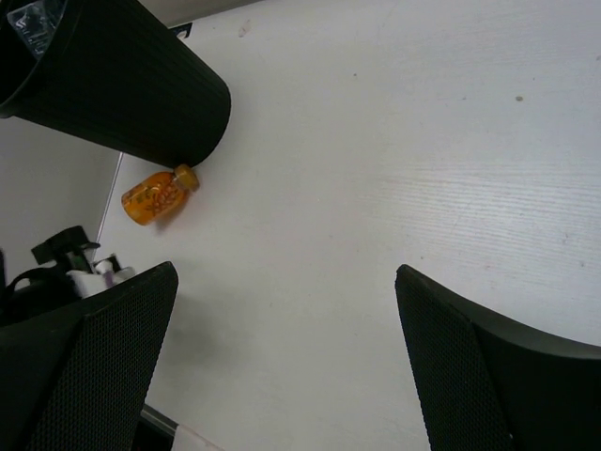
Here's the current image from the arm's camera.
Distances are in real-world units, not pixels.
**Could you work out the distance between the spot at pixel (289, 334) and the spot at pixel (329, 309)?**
~65 mm

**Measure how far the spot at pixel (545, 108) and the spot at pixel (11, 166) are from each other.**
Looks like 846 mm.

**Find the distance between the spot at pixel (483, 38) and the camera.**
It's about 418 mm away.

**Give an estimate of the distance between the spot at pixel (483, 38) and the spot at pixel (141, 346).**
Around 474 mm.

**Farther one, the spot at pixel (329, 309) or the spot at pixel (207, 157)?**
The spot at pixel (207, 157) is deeper.

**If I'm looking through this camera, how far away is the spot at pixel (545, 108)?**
The depth is 370 mm.

